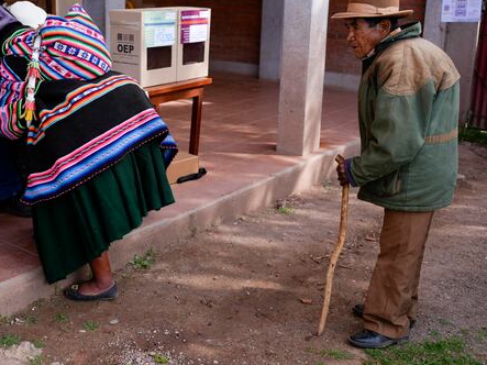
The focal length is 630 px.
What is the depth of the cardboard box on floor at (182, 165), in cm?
513.7
